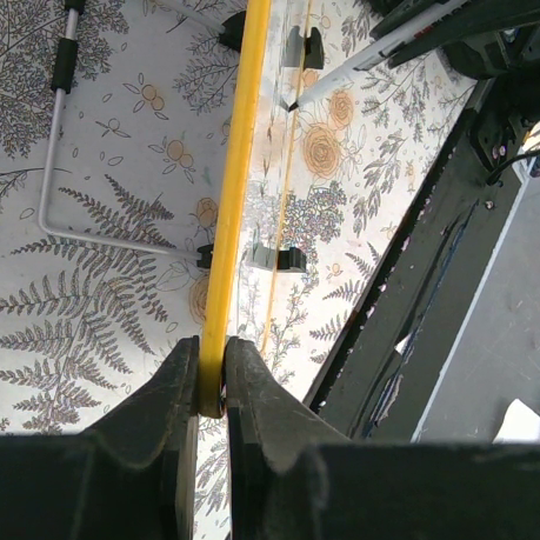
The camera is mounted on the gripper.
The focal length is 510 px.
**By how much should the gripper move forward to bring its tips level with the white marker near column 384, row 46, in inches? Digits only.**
6.2

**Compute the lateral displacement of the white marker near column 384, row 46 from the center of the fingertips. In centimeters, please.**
right 7.7

